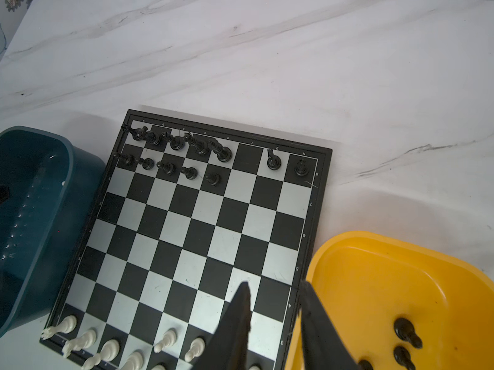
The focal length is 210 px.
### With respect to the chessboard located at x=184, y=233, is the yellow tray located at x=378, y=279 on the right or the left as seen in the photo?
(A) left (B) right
B

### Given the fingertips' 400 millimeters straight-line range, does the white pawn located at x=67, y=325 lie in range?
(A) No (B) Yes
B

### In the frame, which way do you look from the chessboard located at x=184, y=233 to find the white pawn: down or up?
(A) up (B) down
B

